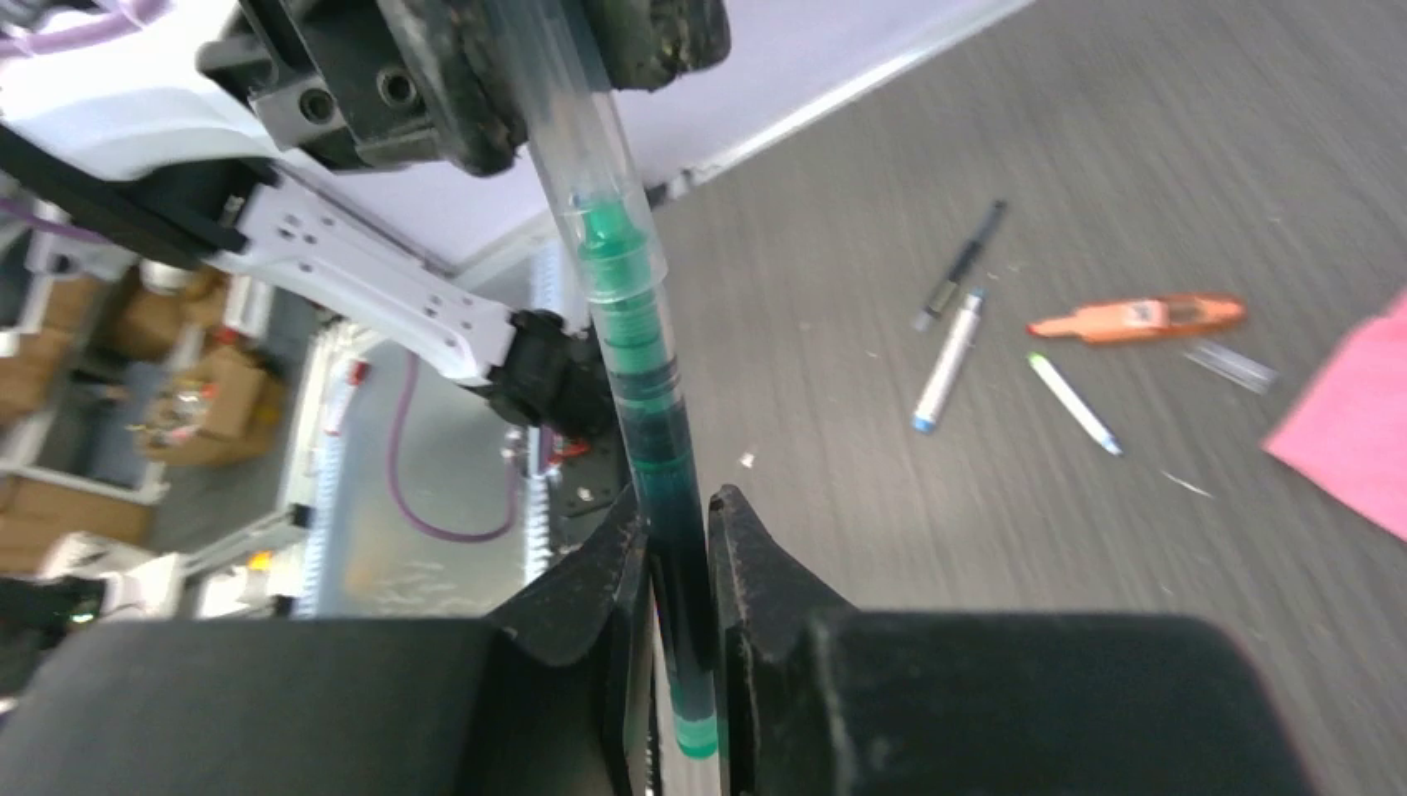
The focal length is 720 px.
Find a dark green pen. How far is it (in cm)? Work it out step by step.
Position in the image: (944, 289)
Edge pixels: (917, 329), (1005, 203)
Span in the image = sqrt((1005 - 917)^2 + (329 - 203)^2) = 154 px
Real span: about 11.9 cm
Distance = focal length * real span / span in the image = 720 * 11.9 / 154 = 55.6 cm
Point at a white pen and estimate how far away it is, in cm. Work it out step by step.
Position in the image: (1077, 407)
Edge pixels: (1030, 353), (1119, 456)
Span in the image = sqrt((1119 - 1030)^2 + (456 - 353)^2) = 136 px
Real span: about 8.8 cm
Distance = focal length * real span / span in the image = 720 * 8.8 / 136 = 46.6 cm
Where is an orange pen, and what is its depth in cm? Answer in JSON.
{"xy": [1185, 314], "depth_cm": 43.6}
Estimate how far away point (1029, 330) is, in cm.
49.4
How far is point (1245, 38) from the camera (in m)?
0.495
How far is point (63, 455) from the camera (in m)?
3.318
